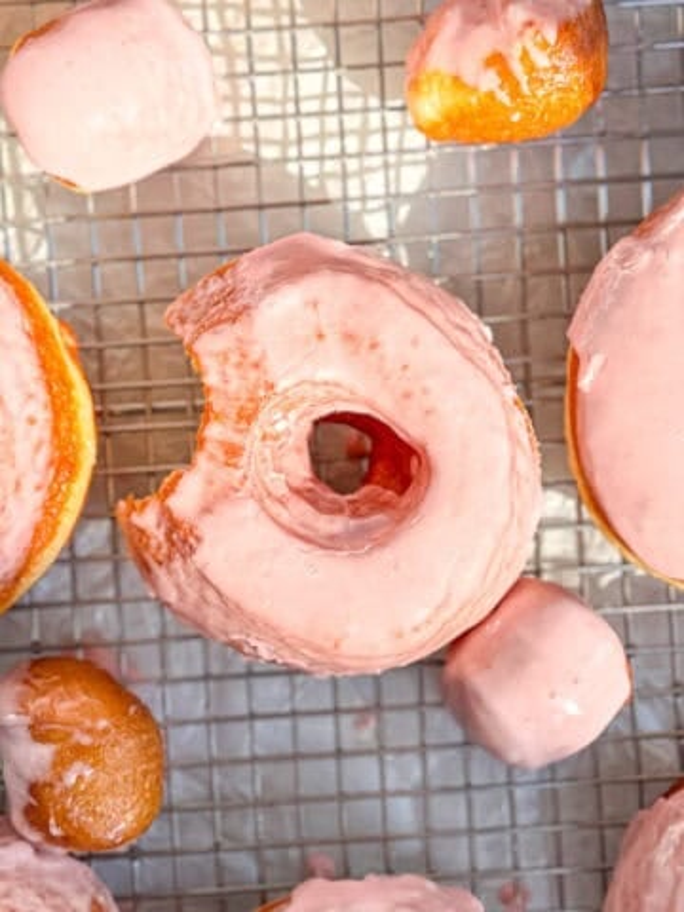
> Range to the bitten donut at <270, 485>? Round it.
17 inches
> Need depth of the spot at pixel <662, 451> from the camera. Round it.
18 inches
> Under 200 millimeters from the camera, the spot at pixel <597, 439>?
No
